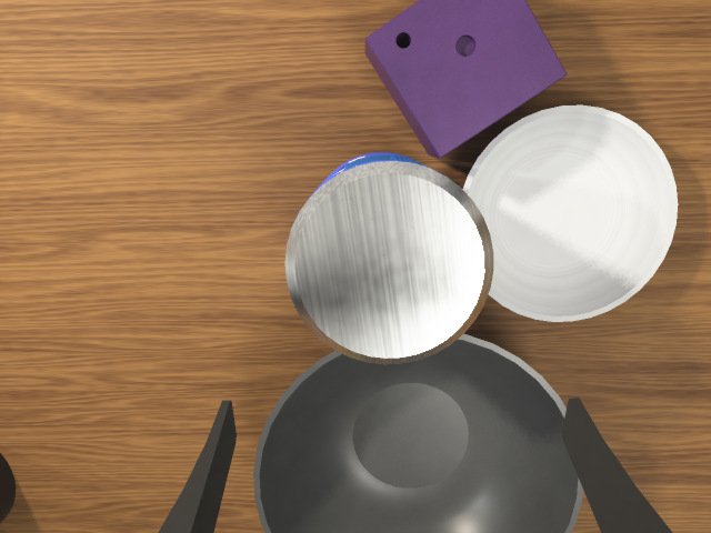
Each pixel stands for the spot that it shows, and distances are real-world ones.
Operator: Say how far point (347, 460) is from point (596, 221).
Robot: about 19.0cm
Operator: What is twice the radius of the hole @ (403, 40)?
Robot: about 0.6cm
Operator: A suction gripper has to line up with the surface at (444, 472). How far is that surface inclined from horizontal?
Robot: about 1°
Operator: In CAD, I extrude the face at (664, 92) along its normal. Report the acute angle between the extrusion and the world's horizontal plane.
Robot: about 90°
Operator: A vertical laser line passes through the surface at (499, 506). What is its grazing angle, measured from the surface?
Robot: about 45°
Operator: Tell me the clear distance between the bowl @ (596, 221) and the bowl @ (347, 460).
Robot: about 2.4cm
